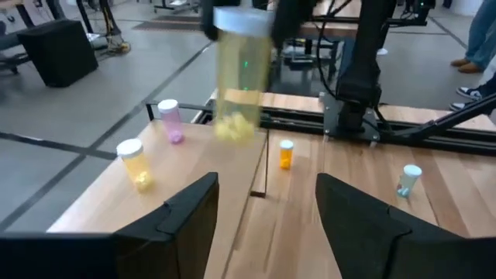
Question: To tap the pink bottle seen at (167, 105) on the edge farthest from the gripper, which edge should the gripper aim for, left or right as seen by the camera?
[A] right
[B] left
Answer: B

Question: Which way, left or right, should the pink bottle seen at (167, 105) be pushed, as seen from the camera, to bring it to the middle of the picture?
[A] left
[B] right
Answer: B

